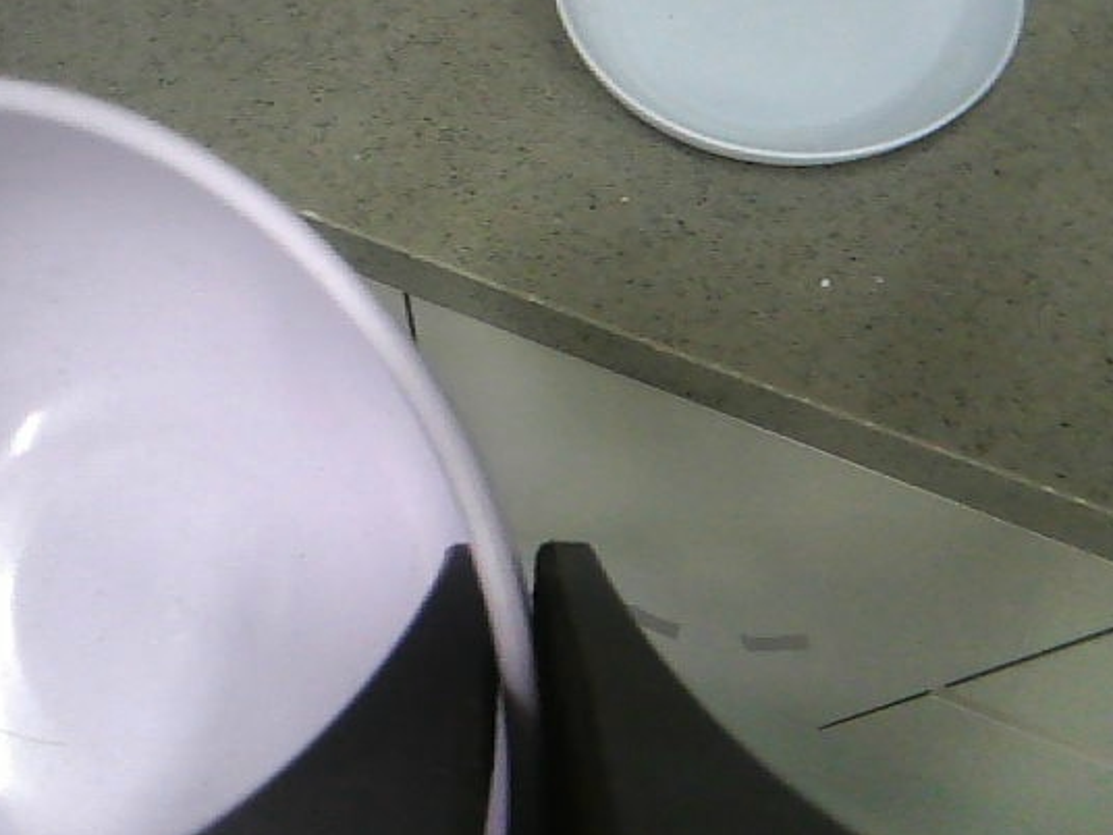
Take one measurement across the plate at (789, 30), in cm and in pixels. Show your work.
Physical size ≈ 20.1 cm
Edge pixels: (567, 30), (1018, 30)
Size in pixels = 1018 − 567 = 451 px
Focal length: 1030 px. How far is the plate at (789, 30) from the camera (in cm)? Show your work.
Depth = focal length × physical size ÷ size in pixels = 1030 × 20.1 ÷ 451 = 45.9 cm
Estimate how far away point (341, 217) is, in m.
0.465
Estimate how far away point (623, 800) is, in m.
0.070
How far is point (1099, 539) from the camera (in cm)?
41.9
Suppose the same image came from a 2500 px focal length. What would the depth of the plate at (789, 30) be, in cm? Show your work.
Depth = focal length × physical size ÷ size in pixels = 2500 × 20.1 ÷ 451 = 111.4 cm
